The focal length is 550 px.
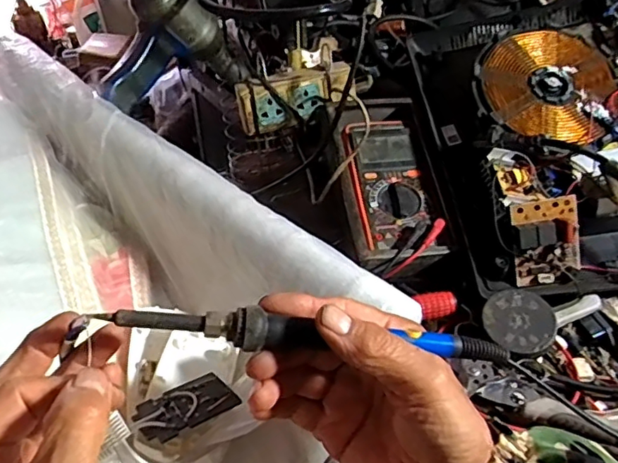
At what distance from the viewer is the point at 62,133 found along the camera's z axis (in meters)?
0.531

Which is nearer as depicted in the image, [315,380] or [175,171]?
[315,380]

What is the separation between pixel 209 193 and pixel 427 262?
0.733ft

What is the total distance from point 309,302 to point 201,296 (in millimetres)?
184

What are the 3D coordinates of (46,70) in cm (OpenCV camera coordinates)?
(-26.7, -16.4, 56.2)

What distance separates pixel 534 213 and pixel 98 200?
0.401m

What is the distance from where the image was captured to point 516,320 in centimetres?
45.0

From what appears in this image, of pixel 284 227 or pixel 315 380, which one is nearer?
pixel 315 380

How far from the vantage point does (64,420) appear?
22.3 centimetres

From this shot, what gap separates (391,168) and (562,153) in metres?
0.165

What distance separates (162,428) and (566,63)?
0.542 meters

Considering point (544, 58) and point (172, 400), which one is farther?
point (544, 58)

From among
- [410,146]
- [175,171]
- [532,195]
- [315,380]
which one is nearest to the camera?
[315,380]

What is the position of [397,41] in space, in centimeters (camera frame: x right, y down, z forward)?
(12.0, -25.8, 75.1)

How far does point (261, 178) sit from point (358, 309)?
0.424 meters

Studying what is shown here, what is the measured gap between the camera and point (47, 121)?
0.541m

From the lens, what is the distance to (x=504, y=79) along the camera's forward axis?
0.586 metres

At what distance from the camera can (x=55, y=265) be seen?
0.439m

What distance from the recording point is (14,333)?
1.228 ft

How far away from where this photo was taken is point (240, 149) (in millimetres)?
697

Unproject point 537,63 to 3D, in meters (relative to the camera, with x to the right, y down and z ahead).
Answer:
(0.248, -0.182, 0.601)

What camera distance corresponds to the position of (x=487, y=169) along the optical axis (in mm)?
524

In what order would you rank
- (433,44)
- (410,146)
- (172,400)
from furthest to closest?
(433,44), (410,146), (172,400)
